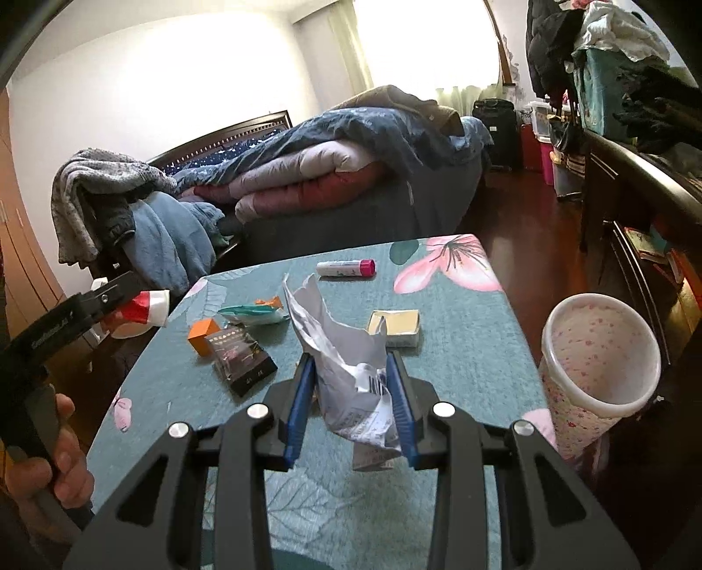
Input: Give the depth of the bed at pixel column 334, row 171 relative to the camera. Answer in centimeters. Just the number.
Output: 59.4
Input: Give the depth of the crumpled white paper at pixel column 347, row 368 relative to the camera. Answer in centimeters. Just the number.
Output: 11.7
Input: Give the depth of the table at pixel column 461, row 347 relative to the camera. Answer in centimeters. Just the number.
Output: 24.1
Input: Give the depth of the orange block at pixel column 203, row 336 relative to the camera. Answer in centimeters. Just the number.
Output: 31.2
Input: Give the depth of the dark box at pixel column 244, row 358 relative to the camera. Answer in centimeters. Just the number.
Output: 27.1
Input: Give the depth of the teal wrapper at pixel column 255, row 314 relative to the camera. Answer in centimeters. Just the number.
Output: 31.2
Input: How far does the camera sit from the pink cap at pixel column 368, row 267 (centimeters)? Just the number.
Output: 37.0
Input: Camera-to-spot at pixel column 564, row 172 range (centimeters)? Just the number.
Output: 133.4
